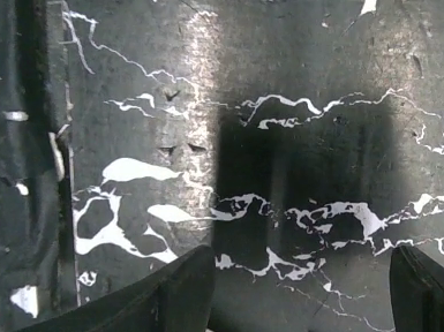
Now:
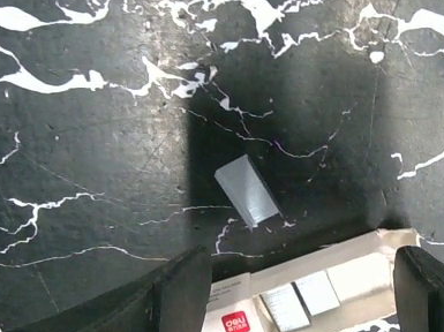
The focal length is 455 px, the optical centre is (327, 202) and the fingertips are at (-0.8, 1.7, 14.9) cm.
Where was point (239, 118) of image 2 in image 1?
[337, 298]
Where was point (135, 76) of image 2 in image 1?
[257, 262]
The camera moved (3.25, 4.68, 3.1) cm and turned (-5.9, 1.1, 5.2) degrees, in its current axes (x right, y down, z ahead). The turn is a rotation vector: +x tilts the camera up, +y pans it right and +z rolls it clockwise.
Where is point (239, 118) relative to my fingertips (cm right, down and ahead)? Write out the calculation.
In image 1: (337, 298)
Lens distortion: small
Corrected for the turn = (337, 298) rotated by (5.9, -1.1, -5.2) degrees = (335, 249)
Parallax in y = 249 - 118 = 131 px
Pixels from centre = 249 - 202 = 47 px
Depth = (focal length · move down - pixels from centre · move ahead) / parallax = (455 · 4.68 - 47 · 3.1) / 131 = (2129.4 - 145.7) / 131 = 1983.7 / 131 = 15.1 cm
Right of the camera = (x - centre x) · depth / focal length = (239 - 327) · 15.1 / 455 = -2.9 cm
Down from the camera = (y - centre y) · depth / focal length = (118 - 202) · 15.1 / 455 = -2.8 cm
Offset = (right, down, depth) - fingertips = (-2.9, -2.8, 15.1) - (-0.8, 1.7, 14.9) = (-2.1, -4.5, 0.2) cm
Between the fingers? no
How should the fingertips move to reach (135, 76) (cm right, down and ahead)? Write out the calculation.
In image 1: (257, 262)
Lens distortion: small
Corrected for the turn = (257, 262) rotated by (5.9, -1.1, -5.2) degrees = (252, 221)
Parallax in y = 221 - 76 = 145 px
Pixels from centre = 221 - 202 = 19 px
Depth = (focal length · move down - pixels from centre · move ahead) / parallax = (455 · 4.68 - 19 · 3.1) / 145 = (2129.4 - 58.9) / 145 = 2070.5 / 145 = 14.3 cm
Right of the camera = (x - centre x) · depth / focal length = (135 - 327) · 14.3 / 455 = -6.0 cm
Down from the camera = (y - centre y) · depth / focal length = (76 - 202) · 14.3 / 455 = -4.0 cm
Offset = (right, down, depth) - fingertips = (-6.0, -4.0, 14.3) - (-0.8, 1.7, 14.9) = (-5.2, -5.7, -0.6) cm
Between the fingers? no
